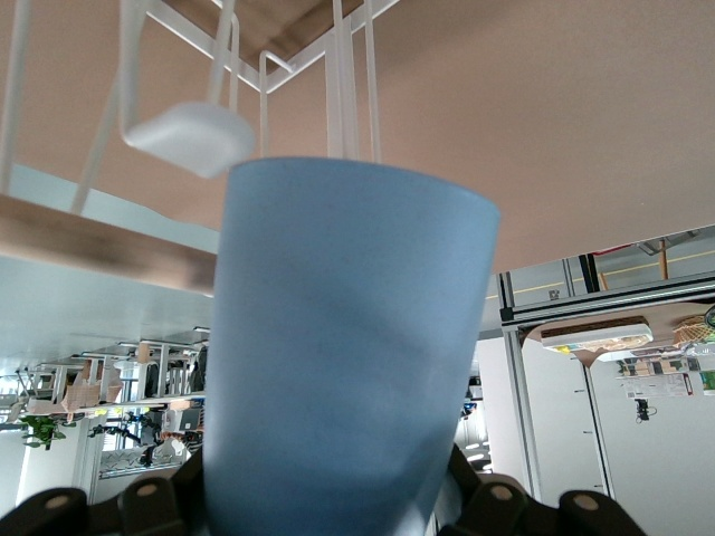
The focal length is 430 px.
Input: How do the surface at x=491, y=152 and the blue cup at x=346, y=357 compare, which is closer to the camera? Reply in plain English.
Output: The closer one is the blue cup at x=346, y=357.
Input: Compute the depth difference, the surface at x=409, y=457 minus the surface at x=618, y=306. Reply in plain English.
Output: I'd say -1.026 m.
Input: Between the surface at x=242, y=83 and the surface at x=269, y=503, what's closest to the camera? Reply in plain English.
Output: The nearer one is the surface at x=269, y=503.
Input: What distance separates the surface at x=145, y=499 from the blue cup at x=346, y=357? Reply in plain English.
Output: roughly 0.059 m
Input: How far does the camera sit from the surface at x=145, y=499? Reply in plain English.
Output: Looks like 0.103 m.
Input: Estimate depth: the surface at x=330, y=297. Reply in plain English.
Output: 0.100 m, roughly.
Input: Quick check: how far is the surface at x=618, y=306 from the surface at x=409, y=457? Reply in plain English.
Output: 1.225 m or so.
